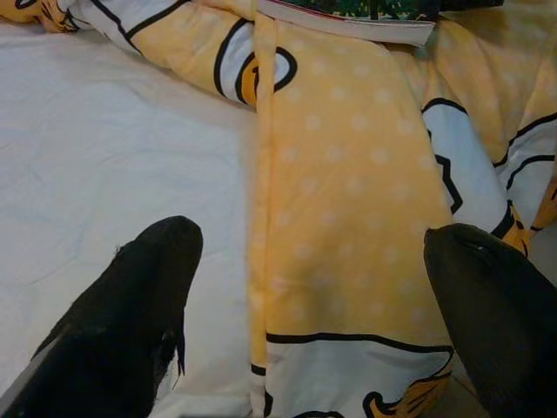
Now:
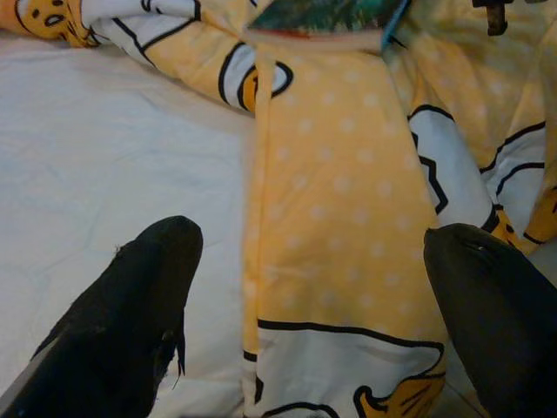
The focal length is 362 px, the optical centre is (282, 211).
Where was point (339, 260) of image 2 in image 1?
[351, 268]
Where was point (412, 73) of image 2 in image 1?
[423, 63]
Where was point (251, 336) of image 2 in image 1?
[260, 350]
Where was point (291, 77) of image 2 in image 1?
[295, 67]
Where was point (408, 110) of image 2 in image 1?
[420, 103]
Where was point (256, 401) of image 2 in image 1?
[265, 415]
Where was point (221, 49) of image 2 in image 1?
[216, 34]
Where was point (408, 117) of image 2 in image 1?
[422, 112]
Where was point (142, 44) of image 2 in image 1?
[127, 30]
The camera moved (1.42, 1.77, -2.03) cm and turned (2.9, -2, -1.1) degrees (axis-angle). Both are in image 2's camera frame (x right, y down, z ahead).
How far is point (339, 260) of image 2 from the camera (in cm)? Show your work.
Match in image 1: (351, 268)
Lens distortion: small
Without the rotation = (351, 268) rotated by (-2.9, 2, 1.1) degrees = (364, 289)
Parallax in y = 289 - 260 = 29 px
Pixels from centre = 289 - 211 = 78 px
Depth = (focal length · move down - pixels from centre · move ahead) / parallax = (362 · 1.77 - 78 · (-2.03)) / 29 = (640.74 - (-158.34)) / 29 = 799.08 / 29 = 27.6 cm
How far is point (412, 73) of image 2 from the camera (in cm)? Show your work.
Match in image 1: (423, 63)
Lens distortion: small
Without the rotation = (423, 63) rotated by (-2.9, 2, 1.1) degrees = (438, 85)
Parallax in x = 438 - 412 = 26 px
Pixels from centre = 438 - 282 = 156 px
Depth = (focal length · move right - pixels from centre · move ahead) / parallax = (362 · 1.42 - 156 · (-2.03)) / 26 = (514.04 - (-316.68)) / 26 = 830.72 / 26 = 32.0 cm
